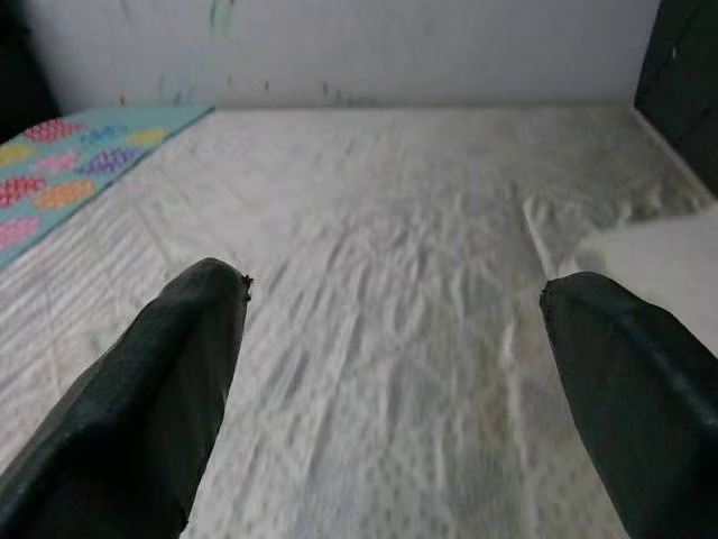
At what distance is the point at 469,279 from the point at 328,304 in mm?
212

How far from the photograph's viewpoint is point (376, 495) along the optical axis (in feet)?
1.409

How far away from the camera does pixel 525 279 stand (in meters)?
0.667

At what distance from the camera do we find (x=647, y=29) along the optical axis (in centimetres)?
107.5

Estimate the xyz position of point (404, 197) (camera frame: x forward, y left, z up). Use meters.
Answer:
(0.887, -0.089, 0.133)

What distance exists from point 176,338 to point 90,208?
1.049m

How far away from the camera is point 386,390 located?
52.6 cm

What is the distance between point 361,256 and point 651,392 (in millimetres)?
674

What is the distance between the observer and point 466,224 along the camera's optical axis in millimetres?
795

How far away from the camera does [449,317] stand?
615 mm

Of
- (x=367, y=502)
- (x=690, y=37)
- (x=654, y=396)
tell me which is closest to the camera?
(x=654, y=396)

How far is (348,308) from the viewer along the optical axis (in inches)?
25.26

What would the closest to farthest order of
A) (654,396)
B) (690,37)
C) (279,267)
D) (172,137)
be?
(654,396), (279,267), (690,37), (172,137)

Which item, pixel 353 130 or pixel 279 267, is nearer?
pixel 279 267

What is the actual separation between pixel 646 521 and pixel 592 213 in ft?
2.678

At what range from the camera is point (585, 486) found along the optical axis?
42.7cm

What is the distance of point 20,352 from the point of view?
626 millimetres

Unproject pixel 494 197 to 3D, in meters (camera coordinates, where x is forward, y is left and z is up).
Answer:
(0.862, -0.256, 0.130)

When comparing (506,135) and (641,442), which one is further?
(506,135)

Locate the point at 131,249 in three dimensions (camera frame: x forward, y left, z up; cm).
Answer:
(81.2, 40.3, 2.9)

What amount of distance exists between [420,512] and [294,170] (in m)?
0.771

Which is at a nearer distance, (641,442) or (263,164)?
(641,442)

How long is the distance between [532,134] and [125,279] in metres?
0.919
